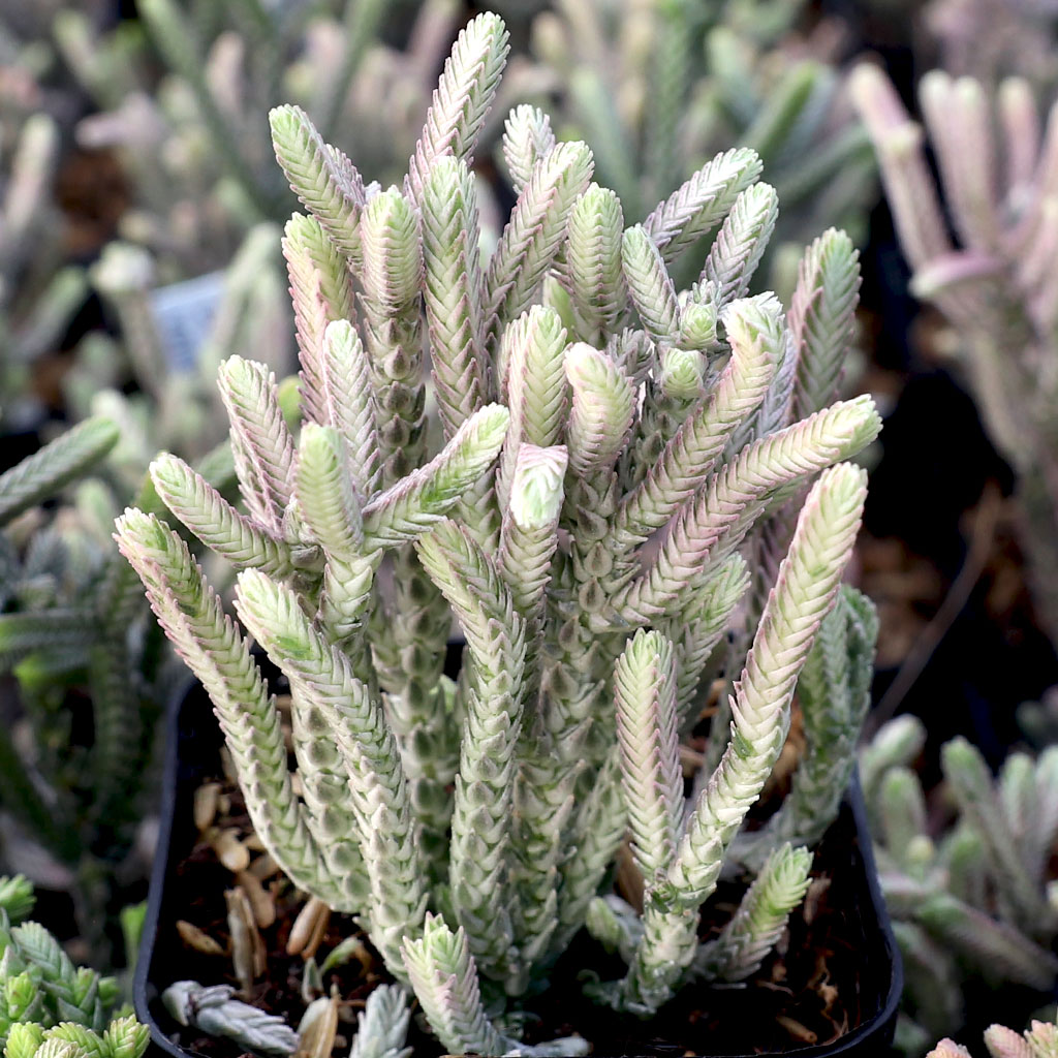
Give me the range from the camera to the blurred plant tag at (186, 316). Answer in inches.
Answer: 11.3 inches
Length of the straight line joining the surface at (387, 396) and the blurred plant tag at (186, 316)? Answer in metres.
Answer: 0.118 metres
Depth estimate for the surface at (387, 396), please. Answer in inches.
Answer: 7.0 inches
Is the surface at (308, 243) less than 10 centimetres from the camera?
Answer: No
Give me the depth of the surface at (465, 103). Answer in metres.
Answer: 0.174 metres
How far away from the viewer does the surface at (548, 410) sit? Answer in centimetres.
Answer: 17.0 centimetres
